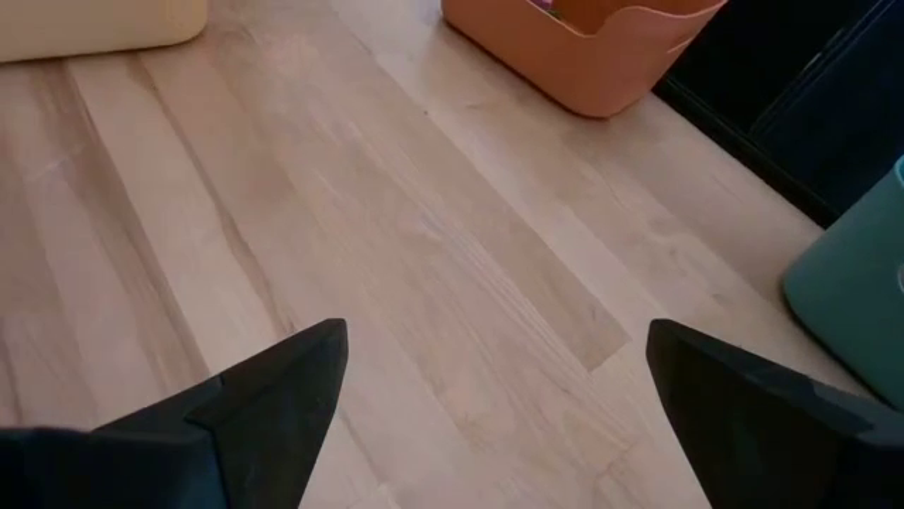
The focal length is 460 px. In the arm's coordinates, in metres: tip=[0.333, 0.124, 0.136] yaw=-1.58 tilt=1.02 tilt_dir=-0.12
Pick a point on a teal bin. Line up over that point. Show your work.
Teal bin: pixel (845, 276)
Spot straight below the gripper: (424, 473)
Offset right in the picture ≈ 0.291 m
Offset up in the picture ≈ 0.132 m
Picture right, in the arm's axes = (cos(yaw), sin(yaw)) = (cos(-1.58), sin(-1.58)) = (-0.009, -1.000)
Picture up, in the arm's axes = (-sin(yaw), cos(yaw)) = (1.000, -0.009)
Move = offset right * picture right + offset up * picture up = 0.291 * (-0.009, -1.000) + 0.132 * (1.000, -0.009) = (0.129, -0.292) m
Goal = tip + move = (0.333, 0.124) + (0.129, -0.292) = (0.462, -0.168) m
Length of the move = sqrt(0.129^2 + (-0.292)^2) = 0.319 m
Already lined up (within 0.02 m)? 0.319 >= 0.02, so no
